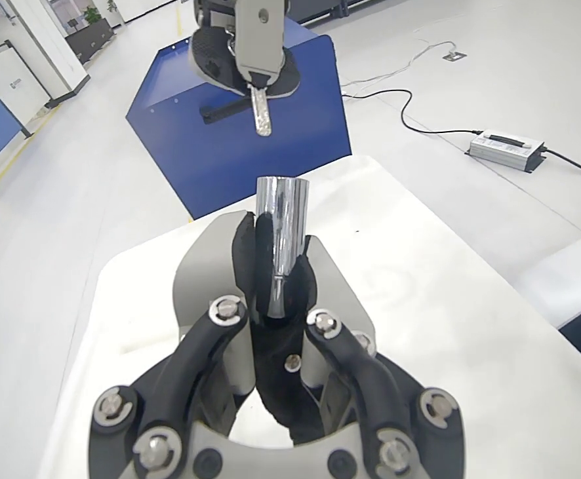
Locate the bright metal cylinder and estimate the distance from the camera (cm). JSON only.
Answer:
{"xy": [280, 213], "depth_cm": 11.0}

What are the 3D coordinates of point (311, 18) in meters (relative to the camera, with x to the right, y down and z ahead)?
(0.254, -2.694, 3.770)

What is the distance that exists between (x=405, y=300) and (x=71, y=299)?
174.6cm

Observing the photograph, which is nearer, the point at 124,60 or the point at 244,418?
the point at 244,418

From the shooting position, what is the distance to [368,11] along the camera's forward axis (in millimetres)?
3718

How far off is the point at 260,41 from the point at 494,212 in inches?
53.82

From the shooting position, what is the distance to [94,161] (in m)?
2.848

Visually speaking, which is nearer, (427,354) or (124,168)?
(427,354)

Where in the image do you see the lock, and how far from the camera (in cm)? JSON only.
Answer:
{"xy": [275, 360], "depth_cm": 10.3}

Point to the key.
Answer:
[260, 118]

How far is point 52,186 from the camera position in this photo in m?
2.749

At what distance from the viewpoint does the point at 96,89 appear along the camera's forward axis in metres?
5.100

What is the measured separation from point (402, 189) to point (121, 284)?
1.769 ft

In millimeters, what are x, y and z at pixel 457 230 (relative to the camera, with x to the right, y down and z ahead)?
(649, -36, 1225)

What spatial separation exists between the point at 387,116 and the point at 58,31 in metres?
5.811

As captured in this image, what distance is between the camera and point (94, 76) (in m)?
5.525

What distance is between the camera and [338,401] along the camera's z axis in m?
0.080

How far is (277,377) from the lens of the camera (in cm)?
10.4

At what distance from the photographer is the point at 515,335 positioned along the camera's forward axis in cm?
33.0

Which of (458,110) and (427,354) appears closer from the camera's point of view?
(427,354)
